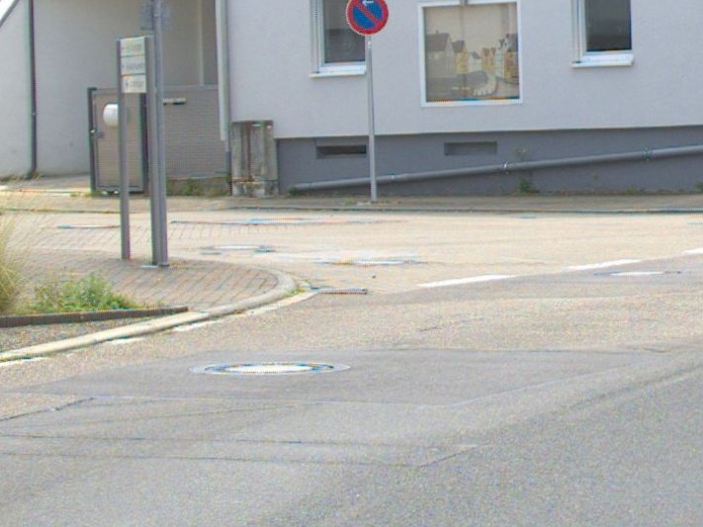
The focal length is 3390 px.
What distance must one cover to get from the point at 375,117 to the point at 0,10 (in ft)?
69.8

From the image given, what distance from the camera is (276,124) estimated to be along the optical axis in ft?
160

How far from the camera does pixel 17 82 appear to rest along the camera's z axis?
58023mm

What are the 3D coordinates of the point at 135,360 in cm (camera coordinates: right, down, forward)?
(-119, 53, 1879)

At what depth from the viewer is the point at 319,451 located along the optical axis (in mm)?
14283

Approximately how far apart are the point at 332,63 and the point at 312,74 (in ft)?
1.36

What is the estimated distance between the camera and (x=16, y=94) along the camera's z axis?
58058mm

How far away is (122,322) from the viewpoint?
21619mm

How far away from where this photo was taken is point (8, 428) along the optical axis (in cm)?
1548

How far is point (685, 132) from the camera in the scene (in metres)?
45.1

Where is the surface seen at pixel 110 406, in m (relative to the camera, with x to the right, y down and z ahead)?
(-1.15, 0.68, 16.27)

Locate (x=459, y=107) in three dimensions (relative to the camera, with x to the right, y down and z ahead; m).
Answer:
(1.49, -2.15, 47.12)

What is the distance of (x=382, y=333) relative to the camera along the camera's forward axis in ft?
68.4

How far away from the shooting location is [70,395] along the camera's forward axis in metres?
16.7

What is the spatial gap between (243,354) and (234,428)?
4211 millimetres
